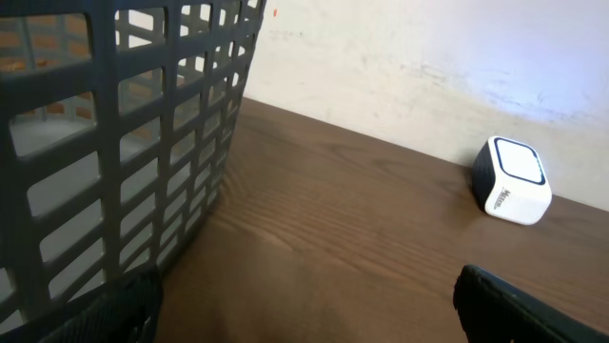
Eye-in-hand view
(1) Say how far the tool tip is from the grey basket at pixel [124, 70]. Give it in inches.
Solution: 4in.
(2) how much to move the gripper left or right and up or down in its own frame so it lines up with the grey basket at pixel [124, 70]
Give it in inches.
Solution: Left: 2in; up: 2in.
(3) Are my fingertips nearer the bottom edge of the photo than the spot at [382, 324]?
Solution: No.
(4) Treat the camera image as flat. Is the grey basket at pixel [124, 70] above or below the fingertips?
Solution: Above.
